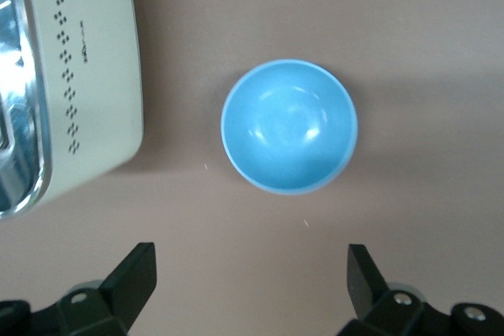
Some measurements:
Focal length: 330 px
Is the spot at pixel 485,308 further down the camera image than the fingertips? Yes.
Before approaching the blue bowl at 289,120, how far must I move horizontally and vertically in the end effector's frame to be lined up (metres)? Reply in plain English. To center the blue bowl at 289,120 on the tool axis, the gripper moves 0.03 metres to the right and 0.07 metres up.
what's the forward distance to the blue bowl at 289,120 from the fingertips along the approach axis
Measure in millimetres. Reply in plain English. Projected onto the approach axis, the distance from the fingertips to the blue bowl at 289,120 comes to 199 millimetres.
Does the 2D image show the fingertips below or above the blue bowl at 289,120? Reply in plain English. The fingertips appear below the blue bowl at 289,120 in the 2D image.
